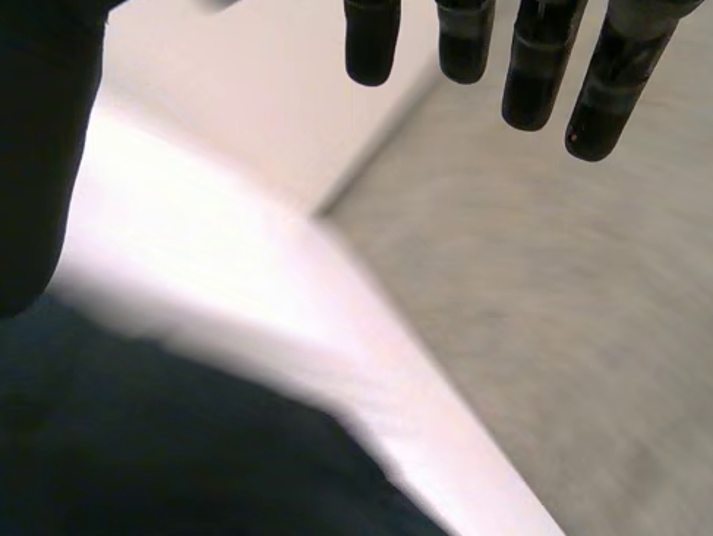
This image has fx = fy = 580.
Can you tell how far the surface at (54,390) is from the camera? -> 0.282 m.
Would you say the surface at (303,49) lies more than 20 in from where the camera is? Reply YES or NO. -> YES.
